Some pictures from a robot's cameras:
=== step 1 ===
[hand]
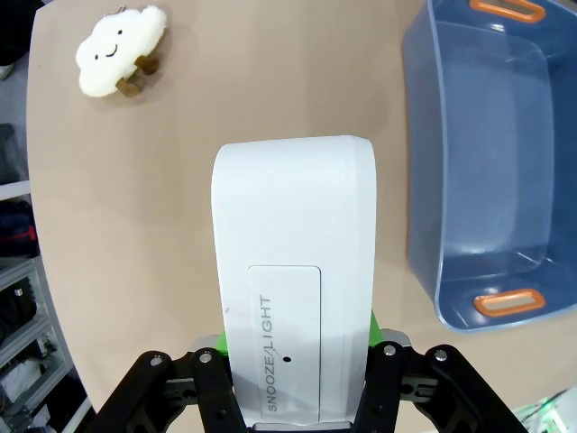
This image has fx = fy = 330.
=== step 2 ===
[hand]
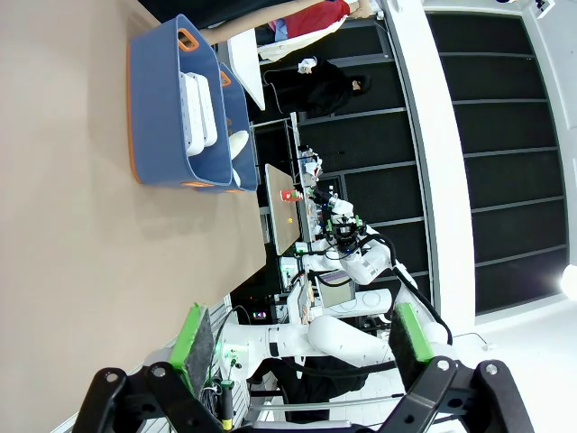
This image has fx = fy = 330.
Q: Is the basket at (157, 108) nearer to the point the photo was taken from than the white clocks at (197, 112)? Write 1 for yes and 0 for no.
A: 1
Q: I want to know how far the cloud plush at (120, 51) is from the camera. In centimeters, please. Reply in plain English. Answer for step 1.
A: About 23.8 cm from the camera.
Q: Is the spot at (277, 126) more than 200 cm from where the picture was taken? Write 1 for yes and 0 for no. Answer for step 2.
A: 1
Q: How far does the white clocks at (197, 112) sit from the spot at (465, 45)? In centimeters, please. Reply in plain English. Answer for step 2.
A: Roughly 513.8 cm.
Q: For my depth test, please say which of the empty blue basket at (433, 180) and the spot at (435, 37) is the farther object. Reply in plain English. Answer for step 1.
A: The empty blue basket at (433, 180) is further.
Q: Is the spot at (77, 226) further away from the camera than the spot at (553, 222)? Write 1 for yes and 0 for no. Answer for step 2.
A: 0
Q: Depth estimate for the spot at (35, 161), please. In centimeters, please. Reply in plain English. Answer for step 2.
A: 25.4 cm.
